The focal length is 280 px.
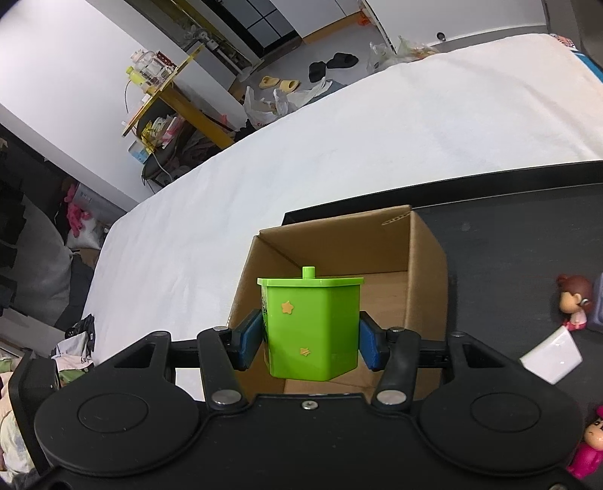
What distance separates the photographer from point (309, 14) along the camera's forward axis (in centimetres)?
184.5

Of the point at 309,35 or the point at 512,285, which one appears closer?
the point at 512,285

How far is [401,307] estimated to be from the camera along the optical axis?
247mm

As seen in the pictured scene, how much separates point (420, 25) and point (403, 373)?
154.1cm

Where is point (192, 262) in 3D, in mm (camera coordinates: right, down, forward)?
(-239, 27, 541)

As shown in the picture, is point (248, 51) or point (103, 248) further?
point (248, 51)

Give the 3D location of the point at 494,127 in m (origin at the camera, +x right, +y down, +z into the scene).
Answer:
(0.237, -0.158, 0.279)

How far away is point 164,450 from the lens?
0.120 ft

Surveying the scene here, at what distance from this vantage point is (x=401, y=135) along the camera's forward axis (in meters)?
0.37

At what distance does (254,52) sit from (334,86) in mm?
1976

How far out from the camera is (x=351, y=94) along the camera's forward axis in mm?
487

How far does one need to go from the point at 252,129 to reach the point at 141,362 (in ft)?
5.76

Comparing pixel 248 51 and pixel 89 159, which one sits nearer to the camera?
pixel 89 159

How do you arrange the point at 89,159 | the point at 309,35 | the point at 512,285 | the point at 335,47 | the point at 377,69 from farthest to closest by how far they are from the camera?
the point at 309,35
the point at 335,47
the point at 89,159
the point at 377,69
the point at 512,285

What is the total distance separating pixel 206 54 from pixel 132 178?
5.776ft

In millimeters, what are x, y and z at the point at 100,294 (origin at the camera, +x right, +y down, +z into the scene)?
(-890, 189, 947)

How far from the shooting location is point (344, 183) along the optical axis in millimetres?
391

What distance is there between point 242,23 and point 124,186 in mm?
2305

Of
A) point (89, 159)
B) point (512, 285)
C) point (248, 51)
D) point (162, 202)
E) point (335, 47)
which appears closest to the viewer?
point (512, 285)

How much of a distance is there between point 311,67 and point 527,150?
1784mm

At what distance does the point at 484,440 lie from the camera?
37mm

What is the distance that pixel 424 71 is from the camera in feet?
1.31

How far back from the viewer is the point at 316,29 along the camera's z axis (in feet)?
6.52
